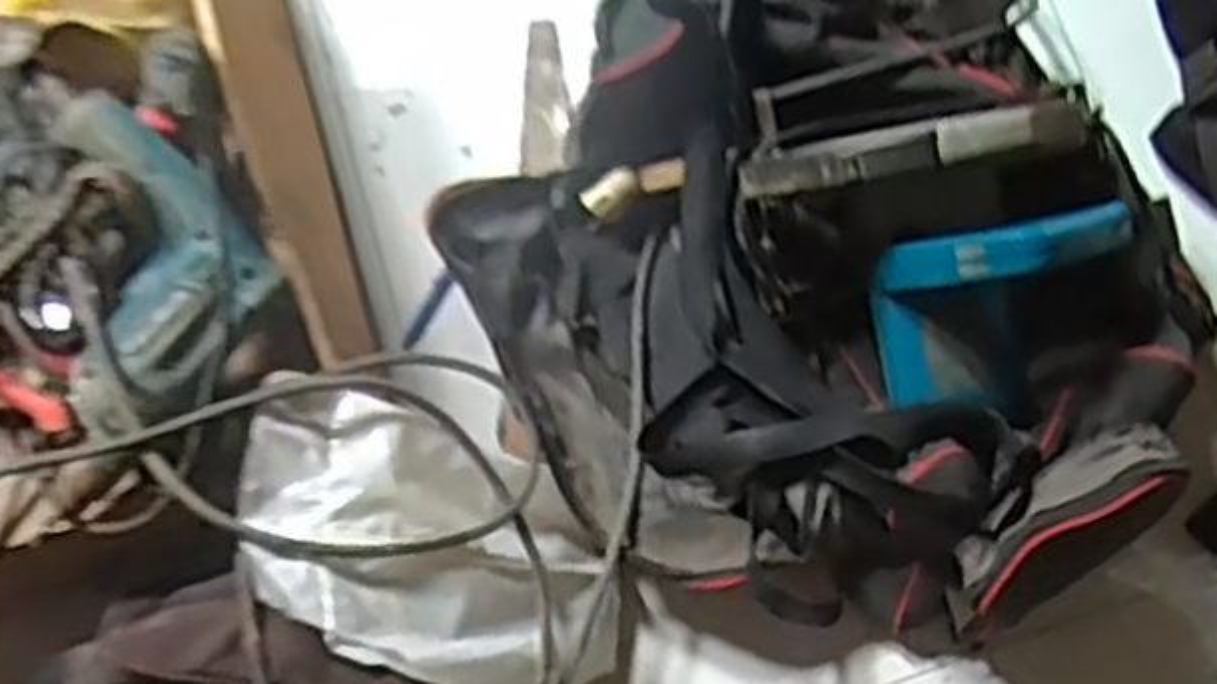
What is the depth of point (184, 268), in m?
0.830
